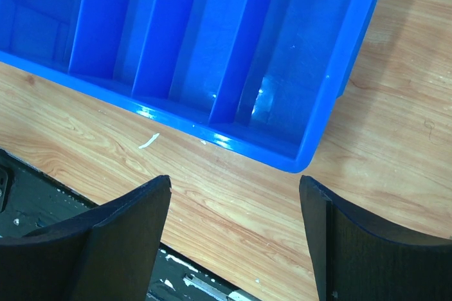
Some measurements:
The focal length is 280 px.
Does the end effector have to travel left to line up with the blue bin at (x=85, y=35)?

Yes

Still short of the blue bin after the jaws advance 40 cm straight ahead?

No

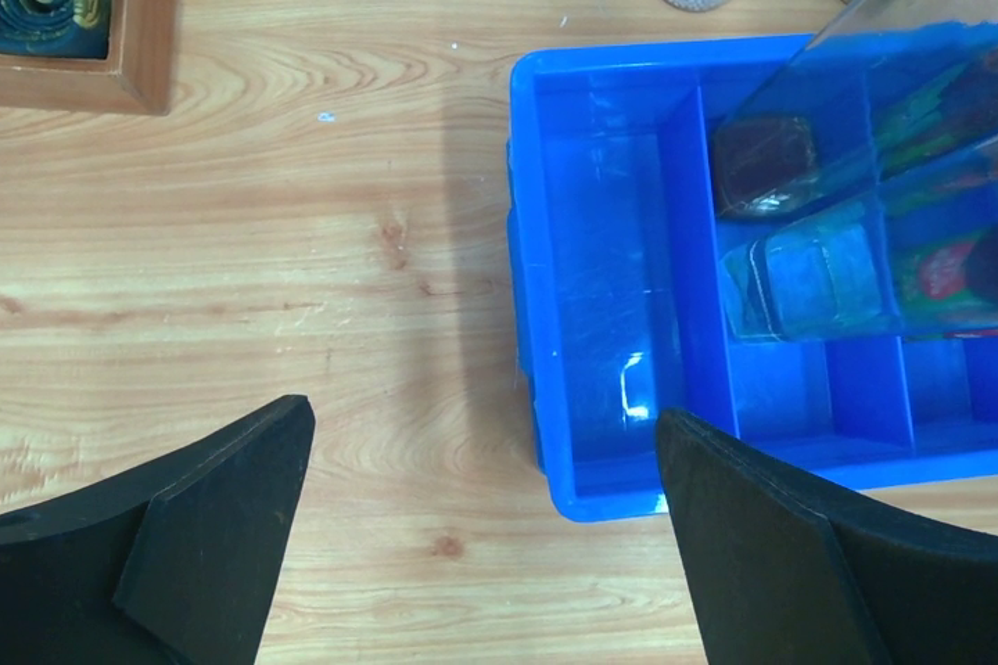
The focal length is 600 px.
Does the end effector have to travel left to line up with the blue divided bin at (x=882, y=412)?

No

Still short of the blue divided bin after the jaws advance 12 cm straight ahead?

No

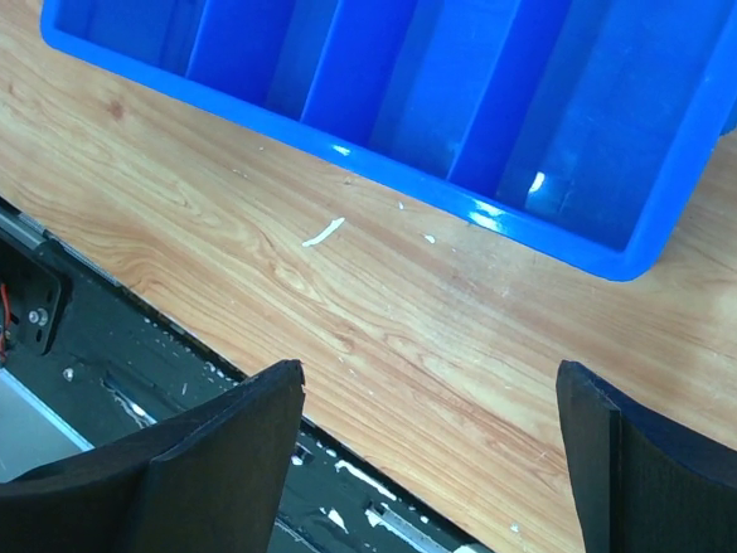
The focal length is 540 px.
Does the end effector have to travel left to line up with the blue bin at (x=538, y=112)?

No

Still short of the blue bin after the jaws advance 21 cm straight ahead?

No

